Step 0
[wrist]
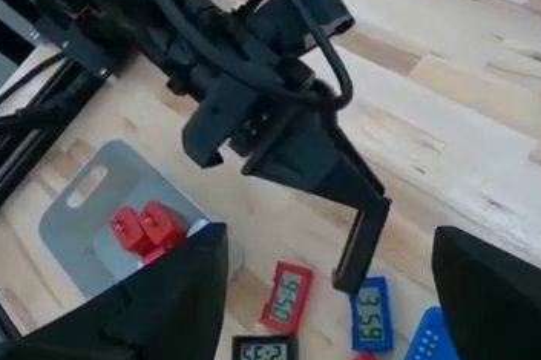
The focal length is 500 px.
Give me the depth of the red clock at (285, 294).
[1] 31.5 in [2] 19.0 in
2
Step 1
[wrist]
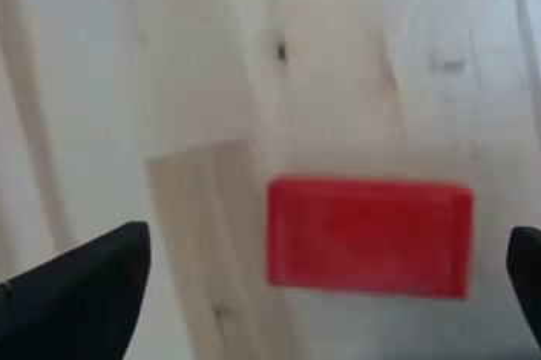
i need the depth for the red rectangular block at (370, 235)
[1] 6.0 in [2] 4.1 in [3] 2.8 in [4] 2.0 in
1
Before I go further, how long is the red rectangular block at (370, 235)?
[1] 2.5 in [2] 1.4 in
1
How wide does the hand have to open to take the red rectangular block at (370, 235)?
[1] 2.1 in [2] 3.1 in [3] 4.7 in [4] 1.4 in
4
